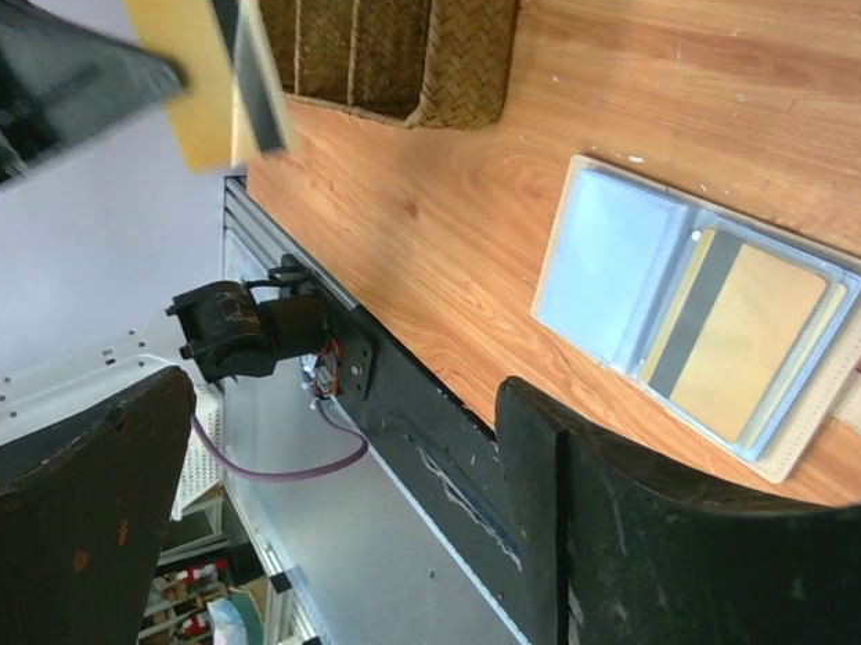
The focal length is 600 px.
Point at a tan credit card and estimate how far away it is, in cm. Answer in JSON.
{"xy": [748, 295], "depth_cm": 25.6}
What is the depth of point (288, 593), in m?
0.864
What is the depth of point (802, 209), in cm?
24.0
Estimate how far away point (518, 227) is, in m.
0.376
